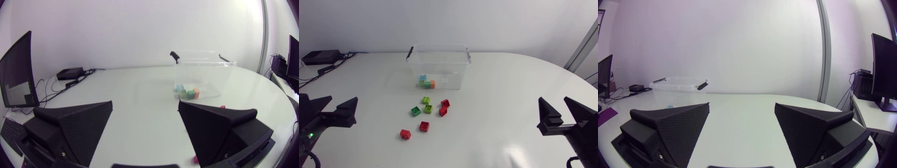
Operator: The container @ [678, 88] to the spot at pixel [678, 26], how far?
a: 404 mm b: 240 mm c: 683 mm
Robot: c
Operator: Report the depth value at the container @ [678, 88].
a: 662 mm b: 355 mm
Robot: b
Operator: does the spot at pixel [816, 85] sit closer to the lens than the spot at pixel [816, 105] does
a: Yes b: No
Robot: b
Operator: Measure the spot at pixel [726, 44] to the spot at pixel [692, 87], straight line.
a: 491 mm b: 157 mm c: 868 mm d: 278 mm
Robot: a
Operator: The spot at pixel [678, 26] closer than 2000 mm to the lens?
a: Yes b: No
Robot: a
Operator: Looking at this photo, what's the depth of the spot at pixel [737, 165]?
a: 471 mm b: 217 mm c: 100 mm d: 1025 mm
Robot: b
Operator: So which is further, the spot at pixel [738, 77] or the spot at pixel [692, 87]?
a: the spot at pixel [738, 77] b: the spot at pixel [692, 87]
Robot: a
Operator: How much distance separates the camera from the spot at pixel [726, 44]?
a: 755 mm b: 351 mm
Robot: a
